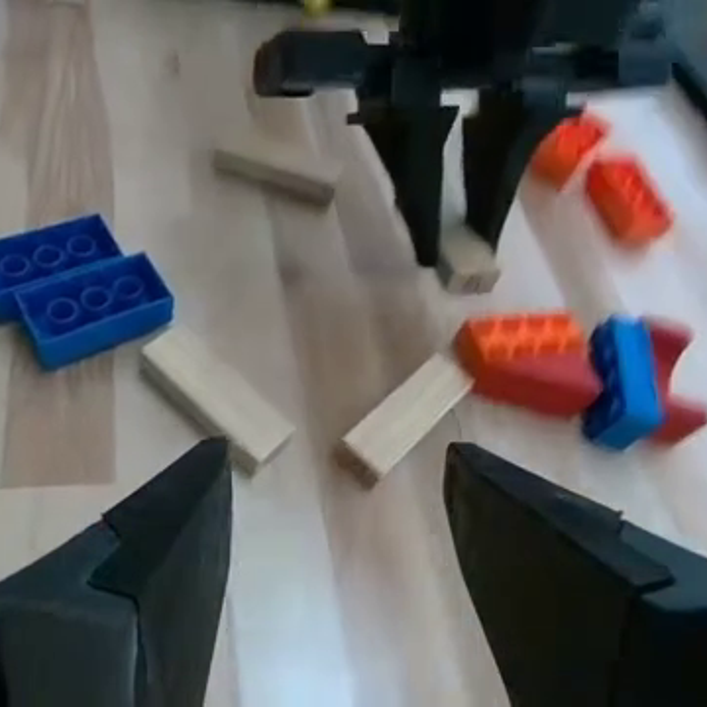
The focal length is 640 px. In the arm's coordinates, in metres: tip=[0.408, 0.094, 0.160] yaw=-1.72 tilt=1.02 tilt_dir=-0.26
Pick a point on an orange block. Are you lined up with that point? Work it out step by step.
Orange block: pixel (568, 370)
Going straight down, the gripper lands at: (237, 664)
Offset right in the image ≈ 0.155 m
Offset up in the image ≈ 0.134 m
Image right, in the arm's axes = (cos(yaw), sin(yaw)) = (cos(-1.72), sin(-1.72)) = (-0.149, -0.989)
Image up, in the arm's axes = (-sin(yaw), cos(yaw)) = (0.989, -0.149)
Move = offset right * image right + offset up * image up = 0.155 * (-0.149, -0.989) + 0.134 * (0.989, -0.149) = (0.109, -0.173) m
New position = tip + move = (0.408, 0.094) + (0.109, -0.173) = (0.517, -0.079) m
Length of the move = sqrt(0.109^2 + (-0.173)^2) = 0.204 m
Lined up (within 0.02 m)? 0.204 >= 0.02, so no
